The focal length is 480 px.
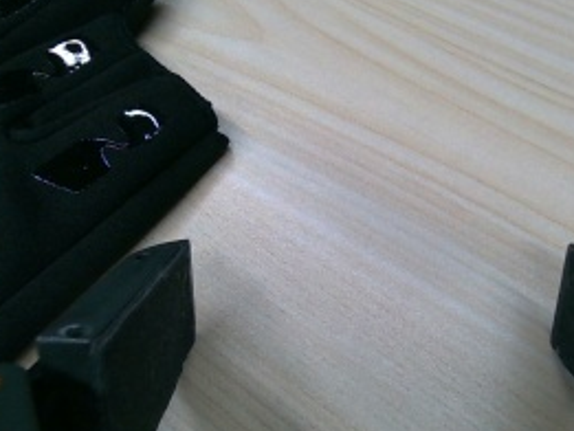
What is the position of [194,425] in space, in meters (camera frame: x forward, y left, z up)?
(0.097, 0.019, -0.043)

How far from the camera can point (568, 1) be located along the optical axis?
6.10 inches

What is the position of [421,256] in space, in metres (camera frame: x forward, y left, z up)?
(0.112, -0.032, -0.010)

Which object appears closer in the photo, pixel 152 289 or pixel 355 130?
pixel 152 289

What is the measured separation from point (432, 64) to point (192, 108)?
0.073 metres

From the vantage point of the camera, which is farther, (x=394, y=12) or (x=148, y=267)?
(x=394, y=12)

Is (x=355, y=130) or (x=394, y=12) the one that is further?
(x=394, y=12)

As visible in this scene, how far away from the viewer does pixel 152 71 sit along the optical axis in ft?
0.464

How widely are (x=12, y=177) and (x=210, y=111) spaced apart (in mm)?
51

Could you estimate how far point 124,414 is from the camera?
6.5cm

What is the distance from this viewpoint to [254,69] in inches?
5.83

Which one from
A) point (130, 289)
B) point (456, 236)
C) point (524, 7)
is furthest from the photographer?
point (524, 7)

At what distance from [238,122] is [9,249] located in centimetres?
6.5

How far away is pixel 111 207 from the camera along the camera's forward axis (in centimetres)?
12.0

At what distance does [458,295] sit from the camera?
106 millimetres

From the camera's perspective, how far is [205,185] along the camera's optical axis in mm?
127

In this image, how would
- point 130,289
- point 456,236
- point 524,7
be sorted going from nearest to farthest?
point 130,289
point 456,236
point 524,7

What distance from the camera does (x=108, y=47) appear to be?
144 mm

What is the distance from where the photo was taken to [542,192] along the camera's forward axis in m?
0.118

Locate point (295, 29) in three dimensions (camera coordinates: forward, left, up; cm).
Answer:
(15.6, -0.3, 6.0)

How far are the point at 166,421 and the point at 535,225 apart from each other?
0.096 m

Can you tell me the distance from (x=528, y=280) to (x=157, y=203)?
0.092 m

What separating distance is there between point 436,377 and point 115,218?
8.3 cm
